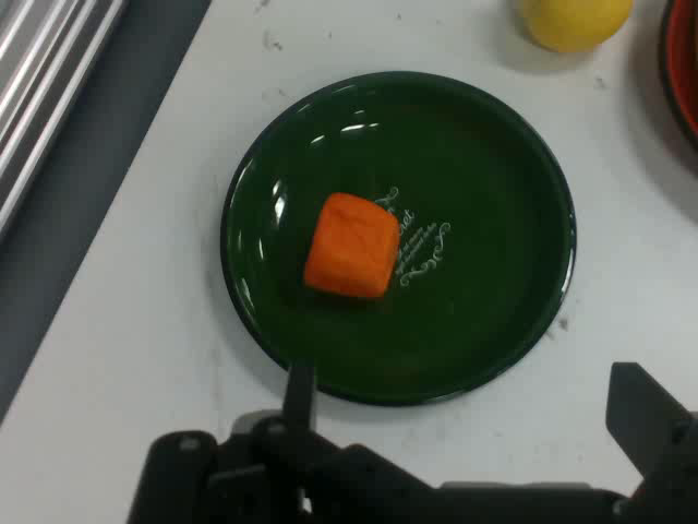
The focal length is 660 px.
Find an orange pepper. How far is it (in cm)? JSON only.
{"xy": [349, 246], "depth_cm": 38.6}
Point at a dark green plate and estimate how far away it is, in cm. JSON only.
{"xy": [492, 217], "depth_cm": 43.3}
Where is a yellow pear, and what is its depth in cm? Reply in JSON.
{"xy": [575, 19], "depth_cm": 43.0}
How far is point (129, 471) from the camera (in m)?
0.414
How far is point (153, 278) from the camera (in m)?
0.448
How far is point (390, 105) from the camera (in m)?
0.450
